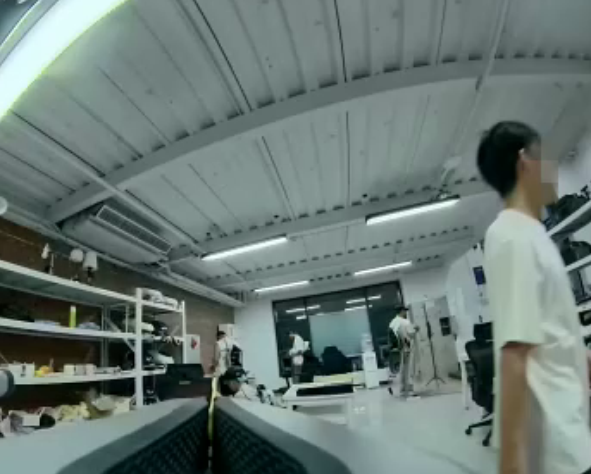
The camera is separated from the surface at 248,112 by 193 centimeters.
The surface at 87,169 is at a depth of 181 centimeters.
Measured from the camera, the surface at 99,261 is 284 centimeters away.
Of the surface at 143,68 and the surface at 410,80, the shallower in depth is the surface at 143,68.
